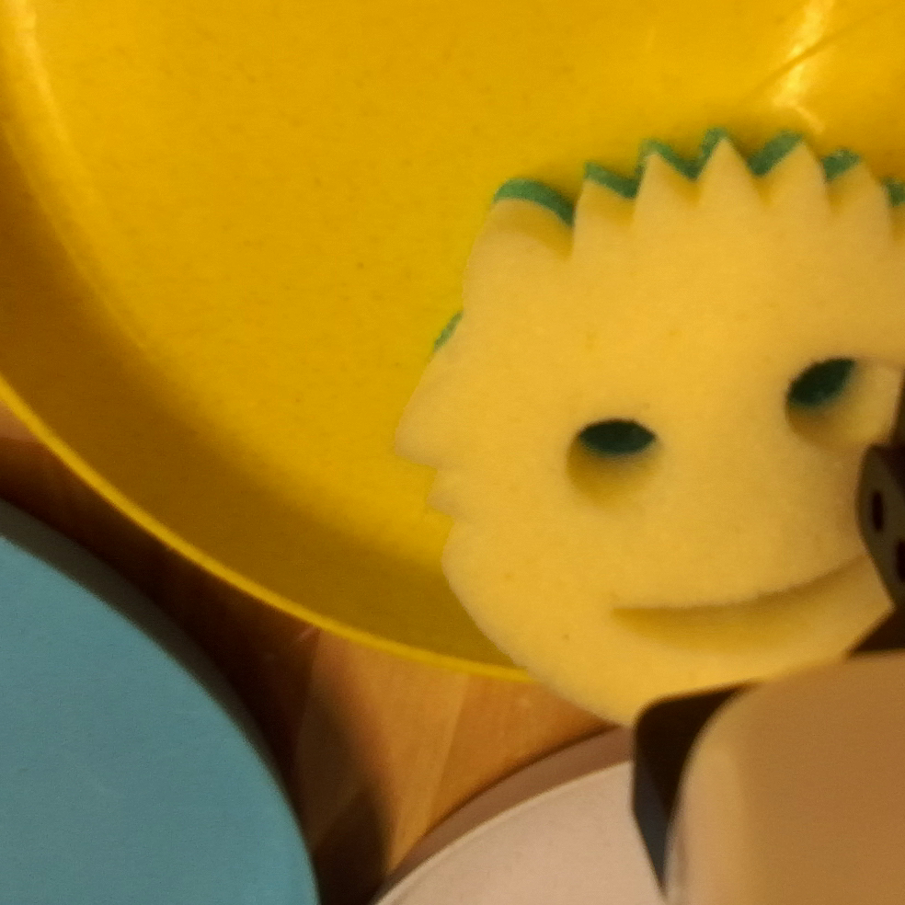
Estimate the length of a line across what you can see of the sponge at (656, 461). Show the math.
Physical size ≈ 9.7 cm
Opposite edges: (539, 677), (821, 160)
Size in pixels = √((821 - 539)² + (677 - 160)²) = 589 px
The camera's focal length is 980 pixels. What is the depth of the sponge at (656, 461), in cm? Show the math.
Depth = focal length · physical size / size in pixels = 980 · 9.7 / 589 = 16.1 cm
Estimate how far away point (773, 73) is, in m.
0.166
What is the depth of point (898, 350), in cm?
14.9
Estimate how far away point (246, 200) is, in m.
0.169
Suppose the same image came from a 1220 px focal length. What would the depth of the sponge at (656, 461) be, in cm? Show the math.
Depth = focal length · physical size / size in pixels = 1220 · 9.7 / 589 = 20.1 cm
